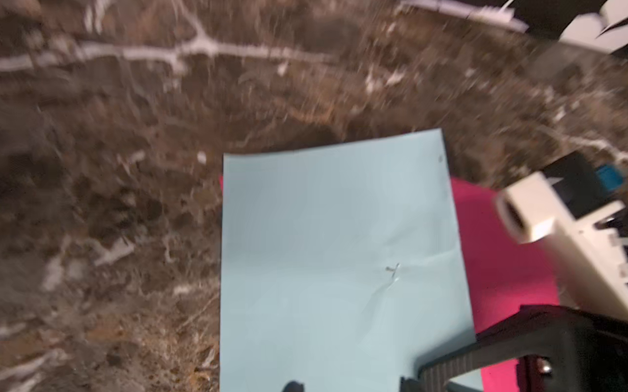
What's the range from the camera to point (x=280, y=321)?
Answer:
The estimated depth of point (x=280, y=321) from the camera is 20.9 cm.
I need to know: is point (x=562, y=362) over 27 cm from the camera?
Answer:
No.
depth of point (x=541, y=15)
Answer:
In camera coordinates, point (x=541, y=15) has a depth of 40.7 cm.
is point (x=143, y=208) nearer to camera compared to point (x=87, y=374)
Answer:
No.
